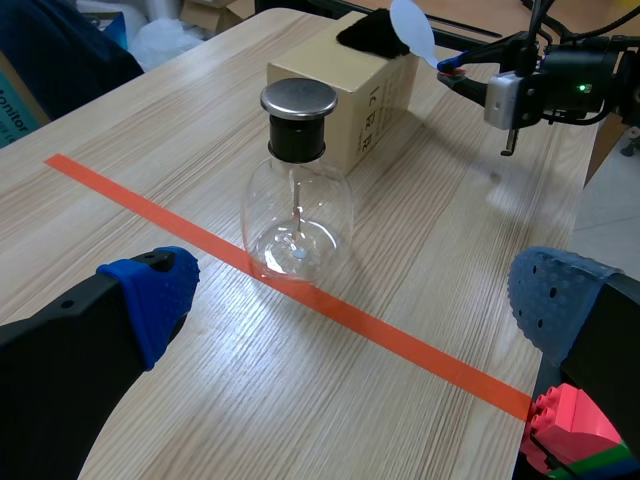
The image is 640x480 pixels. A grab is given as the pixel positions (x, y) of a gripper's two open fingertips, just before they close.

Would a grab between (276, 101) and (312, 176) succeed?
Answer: Yes

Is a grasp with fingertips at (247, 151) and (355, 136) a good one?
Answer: Yes

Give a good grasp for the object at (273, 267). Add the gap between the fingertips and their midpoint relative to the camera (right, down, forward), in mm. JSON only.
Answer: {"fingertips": [[260, 115], [336, 161]], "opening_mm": 74, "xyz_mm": [-19, -77, 271]}

